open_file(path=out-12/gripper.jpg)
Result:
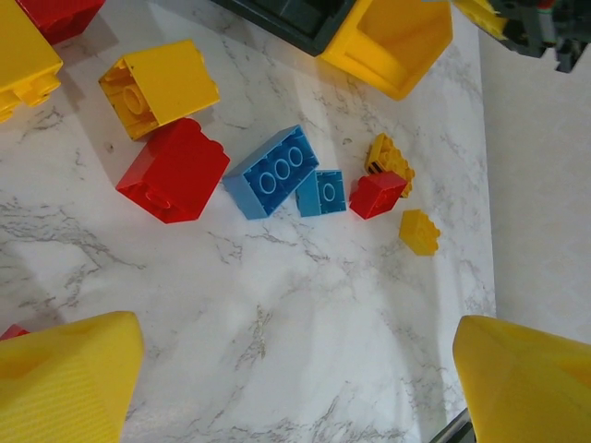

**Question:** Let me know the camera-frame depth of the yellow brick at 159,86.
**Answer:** Maybe 16.1cm.

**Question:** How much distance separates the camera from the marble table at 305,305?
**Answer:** Close to 26.6cm.

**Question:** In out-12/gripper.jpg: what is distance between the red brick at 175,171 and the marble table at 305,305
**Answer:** About 14.6cm.

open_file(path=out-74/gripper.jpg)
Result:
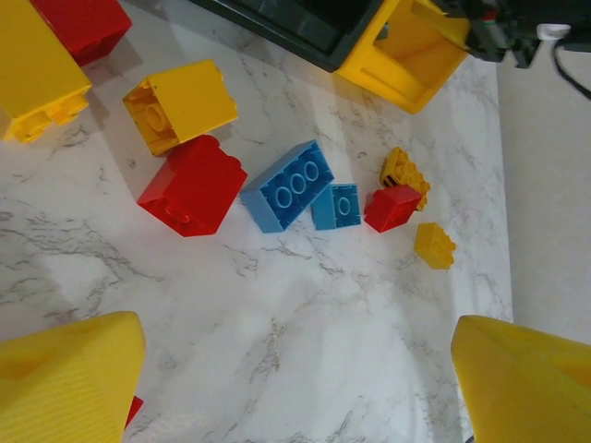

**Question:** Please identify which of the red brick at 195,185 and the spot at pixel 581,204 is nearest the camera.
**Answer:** I'd say the red brick at 195,185.

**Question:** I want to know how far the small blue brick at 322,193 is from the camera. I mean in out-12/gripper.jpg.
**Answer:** Roughly 25.6cm from the viewpoint.

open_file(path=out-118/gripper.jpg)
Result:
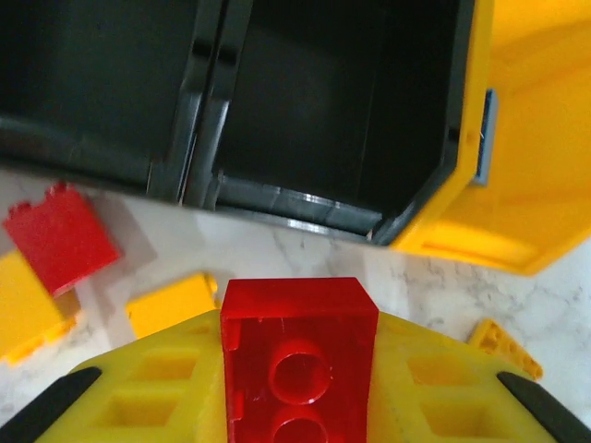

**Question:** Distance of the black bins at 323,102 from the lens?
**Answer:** 23.5cm, roughly.

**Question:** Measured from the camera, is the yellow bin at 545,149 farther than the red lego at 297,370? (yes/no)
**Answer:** Yes.

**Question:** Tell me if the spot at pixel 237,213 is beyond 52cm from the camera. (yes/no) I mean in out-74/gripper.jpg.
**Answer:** No.

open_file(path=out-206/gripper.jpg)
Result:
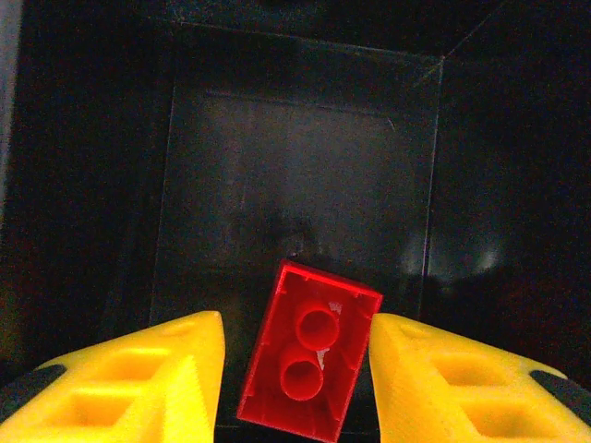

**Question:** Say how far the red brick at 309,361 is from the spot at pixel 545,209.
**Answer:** ~7.4cm

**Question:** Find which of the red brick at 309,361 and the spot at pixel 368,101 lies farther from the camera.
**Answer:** That would be the spot at pixel 368,101.

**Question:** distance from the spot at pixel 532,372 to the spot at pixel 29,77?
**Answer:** About 9.8cm apart.

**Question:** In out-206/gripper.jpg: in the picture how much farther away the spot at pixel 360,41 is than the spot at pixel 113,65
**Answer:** by 4.4cm

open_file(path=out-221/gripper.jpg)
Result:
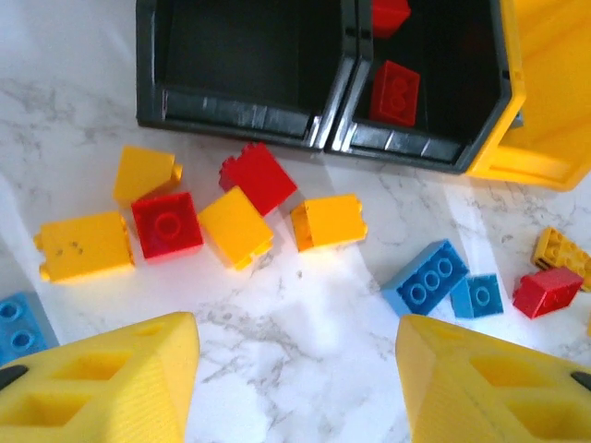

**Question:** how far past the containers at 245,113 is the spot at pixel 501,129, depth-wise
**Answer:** It's 3.7cm deeper.

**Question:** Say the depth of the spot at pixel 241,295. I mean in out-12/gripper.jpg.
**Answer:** Looks like 22.5cm.

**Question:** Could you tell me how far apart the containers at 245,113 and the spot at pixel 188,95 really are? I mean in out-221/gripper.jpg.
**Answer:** They're about 3.5cm apart.

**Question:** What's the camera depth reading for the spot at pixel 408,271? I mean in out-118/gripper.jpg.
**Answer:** Roughly 25.4cm from the viewpoint.

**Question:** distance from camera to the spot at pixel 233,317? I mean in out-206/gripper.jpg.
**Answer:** I'd say 12.8cm.

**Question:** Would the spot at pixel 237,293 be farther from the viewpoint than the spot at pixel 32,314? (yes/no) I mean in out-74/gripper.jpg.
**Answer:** Yes.

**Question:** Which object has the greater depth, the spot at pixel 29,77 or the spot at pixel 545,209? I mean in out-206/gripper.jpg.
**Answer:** The spot at pixel 545,209 sits farther back.

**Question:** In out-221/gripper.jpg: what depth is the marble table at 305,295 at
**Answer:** Somewhere near 25.5cm.

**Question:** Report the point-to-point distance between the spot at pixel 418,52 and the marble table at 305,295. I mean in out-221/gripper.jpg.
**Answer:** Roughly 24.6cm in a straight line.

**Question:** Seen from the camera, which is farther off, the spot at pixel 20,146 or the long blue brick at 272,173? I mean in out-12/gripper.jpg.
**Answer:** My answer is the long blue brick at 272,173.

